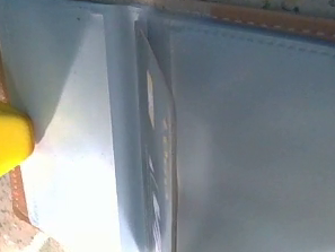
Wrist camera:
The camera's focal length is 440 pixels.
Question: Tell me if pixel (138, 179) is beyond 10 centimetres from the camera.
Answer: Yes.

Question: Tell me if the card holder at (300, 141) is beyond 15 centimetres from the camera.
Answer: No.

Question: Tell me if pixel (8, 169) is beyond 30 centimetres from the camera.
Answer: No.

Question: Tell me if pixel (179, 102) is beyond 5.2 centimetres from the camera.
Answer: Yes.

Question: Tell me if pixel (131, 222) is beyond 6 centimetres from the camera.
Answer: Yes.

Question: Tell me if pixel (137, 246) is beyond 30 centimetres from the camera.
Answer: No.

